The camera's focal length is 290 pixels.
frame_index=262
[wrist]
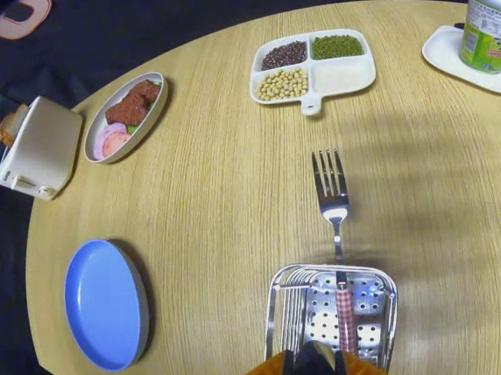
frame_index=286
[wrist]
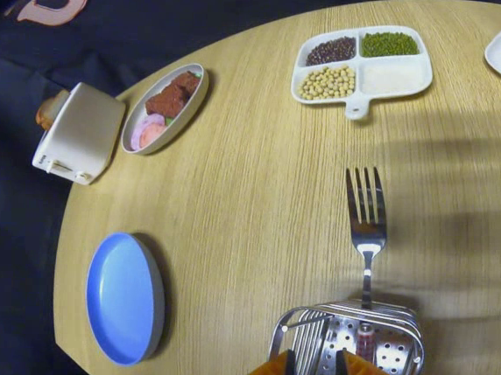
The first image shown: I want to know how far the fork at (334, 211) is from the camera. Roughly 20.5 centimeters
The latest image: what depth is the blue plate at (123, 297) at Roughly 35.7 centimeters
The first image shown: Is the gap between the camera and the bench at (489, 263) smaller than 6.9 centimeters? No
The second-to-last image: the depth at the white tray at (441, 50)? Roughly 26.5 centimeters
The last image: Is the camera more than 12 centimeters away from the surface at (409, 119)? Yes
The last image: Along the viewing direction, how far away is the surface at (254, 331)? Roughly 22.9 centimeters
